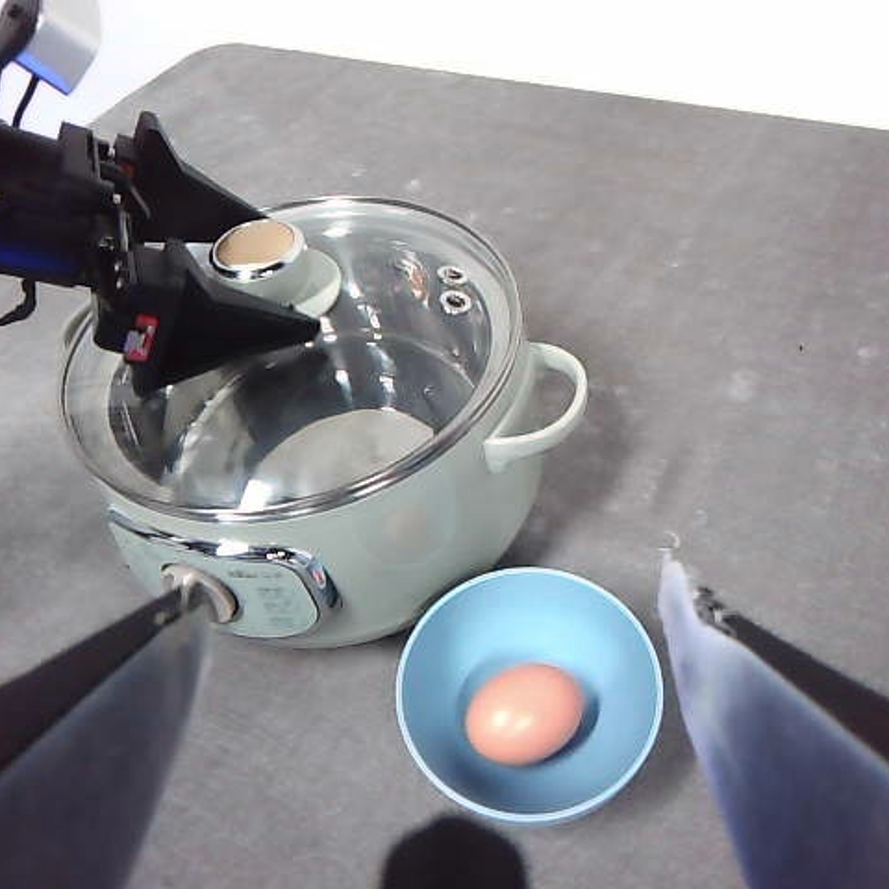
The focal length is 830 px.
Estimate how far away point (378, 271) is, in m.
0.488
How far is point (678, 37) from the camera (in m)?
0.747
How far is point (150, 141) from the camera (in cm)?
38.9
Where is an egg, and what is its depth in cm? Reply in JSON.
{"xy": [523, 712], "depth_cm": 38.5}
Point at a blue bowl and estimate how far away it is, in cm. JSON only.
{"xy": [445, 649], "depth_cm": 41.6}
